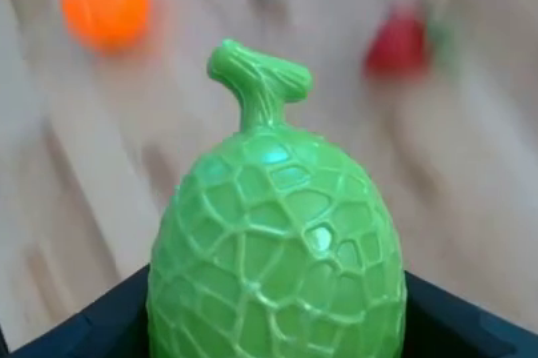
Which way the green netted melon moves to reach the red strawberry at pixel (398, 55), left or right in the image: right.
For the red strawberry at pixel (398, 55) versus the green netted melon in the camera frame, the vertical direction is up.
the depth move for the green netted melon to reach the red strawberry at pixel (398, 55), relative to the camera, is farther
